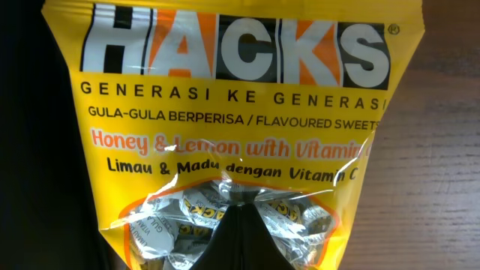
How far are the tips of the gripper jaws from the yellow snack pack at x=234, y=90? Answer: It measures 5.4 cm.
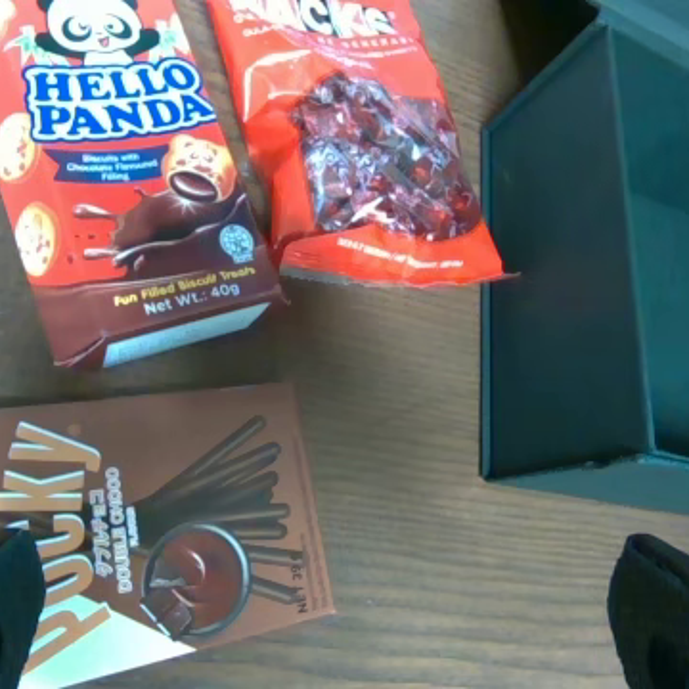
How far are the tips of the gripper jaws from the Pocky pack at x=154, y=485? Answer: It measures 10.3 cm.
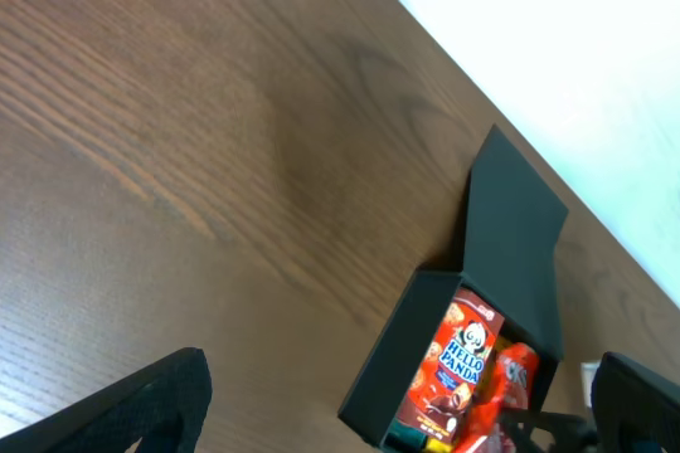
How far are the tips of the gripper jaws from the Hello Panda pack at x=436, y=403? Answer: It measures 32.7 cm.
